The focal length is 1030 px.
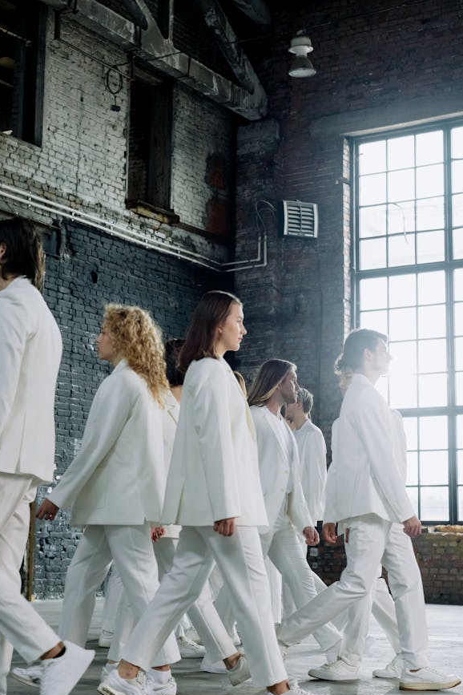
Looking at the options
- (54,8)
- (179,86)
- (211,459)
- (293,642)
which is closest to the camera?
(211,459)

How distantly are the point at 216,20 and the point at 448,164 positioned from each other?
3500mm

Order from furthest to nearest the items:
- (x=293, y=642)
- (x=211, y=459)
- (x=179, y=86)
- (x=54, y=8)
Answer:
(x=179, y=86) → (x=54, y=8) → (x=293, y=642) → (x=211, y=459)

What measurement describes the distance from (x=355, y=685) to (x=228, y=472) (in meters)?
1.62

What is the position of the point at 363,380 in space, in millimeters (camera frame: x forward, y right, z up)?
(5134, 652, -162)

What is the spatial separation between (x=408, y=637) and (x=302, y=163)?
981 centimetres

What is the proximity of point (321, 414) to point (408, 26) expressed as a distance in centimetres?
509

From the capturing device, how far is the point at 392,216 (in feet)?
44.1

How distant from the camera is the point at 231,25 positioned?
14078 mm

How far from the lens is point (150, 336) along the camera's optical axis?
181 inches

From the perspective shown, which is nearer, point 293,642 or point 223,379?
point 223,379

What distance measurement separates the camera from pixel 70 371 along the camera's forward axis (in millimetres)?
11453

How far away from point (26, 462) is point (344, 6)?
11644 mm

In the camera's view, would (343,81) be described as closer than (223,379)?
No

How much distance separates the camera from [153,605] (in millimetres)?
3884

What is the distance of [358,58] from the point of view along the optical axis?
1353 centimetres

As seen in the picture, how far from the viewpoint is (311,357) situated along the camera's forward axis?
13269 mm

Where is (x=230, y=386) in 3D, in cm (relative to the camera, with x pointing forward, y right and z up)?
(400, 0, -15)

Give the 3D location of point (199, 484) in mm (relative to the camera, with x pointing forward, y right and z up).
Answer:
(3917, -120, -517)

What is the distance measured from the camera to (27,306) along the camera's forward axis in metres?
3.53

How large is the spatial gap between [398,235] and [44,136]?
15.7 feet

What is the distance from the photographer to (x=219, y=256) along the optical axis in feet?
45.7

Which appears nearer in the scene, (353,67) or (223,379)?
(223,379)
